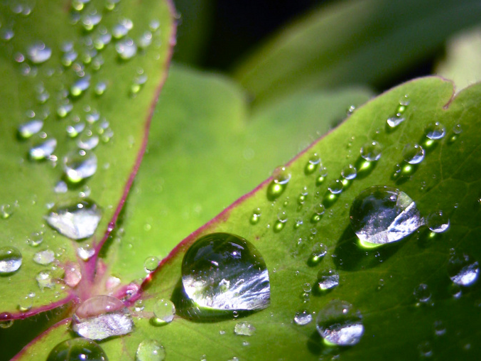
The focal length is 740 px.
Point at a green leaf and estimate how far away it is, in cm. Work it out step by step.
Pixel: (212, 157)
Edges: (106, 258), (364, 88)
Apparent span = √((364 - 106)² + (258 - 88)²) = 309 px
True span ≈ 1.7 cm
Depth = focal length × true span / apparent span = 740 × 1.7 / 309 = 4.1 cm
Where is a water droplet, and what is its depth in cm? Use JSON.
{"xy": [225, 274], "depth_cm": 3.0}
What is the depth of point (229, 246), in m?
0.031
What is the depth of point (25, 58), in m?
0.036
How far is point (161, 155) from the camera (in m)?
0.041
